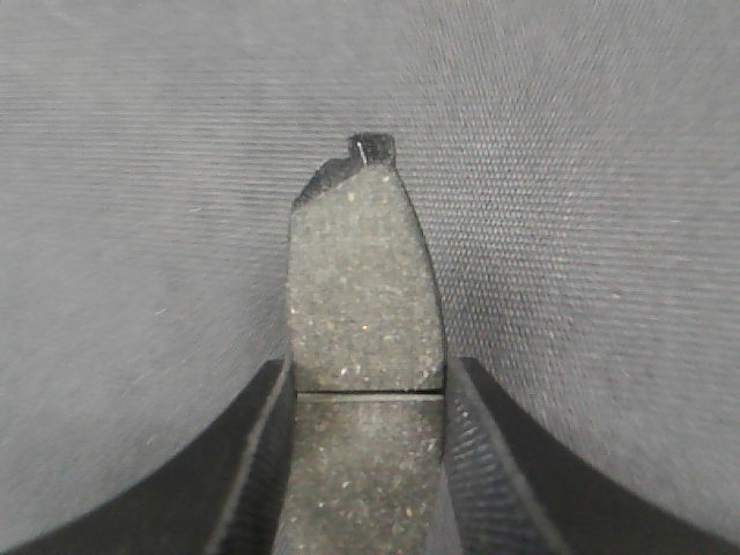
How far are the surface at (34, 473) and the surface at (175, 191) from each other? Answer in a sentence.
Taking depth into account, the surface at (34, 473) and the surface at (175, 191) are 117 millimeters apart.
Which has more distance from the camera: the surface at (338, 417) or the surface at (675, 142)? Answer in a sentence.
Comparing how far the surface at (675, 142) and the surface at (338, 417) are from the camera, the farther is the surface at (675, 142).
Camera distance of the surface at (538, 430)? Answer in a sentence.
From where the picture was taken, the surface at (538, 430) is about 87 millimeters away.
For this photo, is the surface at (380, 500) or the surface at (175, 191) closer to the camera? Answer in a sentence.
Comparing the surface at (380, 500) with the surface at (175, 191), the nearer to the camera is the surface at (380, 500).
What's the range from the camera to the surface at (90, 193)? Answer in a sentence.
Seen from the camera, the surface at (90, 193) lies at a depth of 222 millimeters.
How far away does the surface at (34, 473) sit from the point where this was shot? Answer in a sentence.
The image puts the surface at (34, 473) at a depth of 213 millimeters.
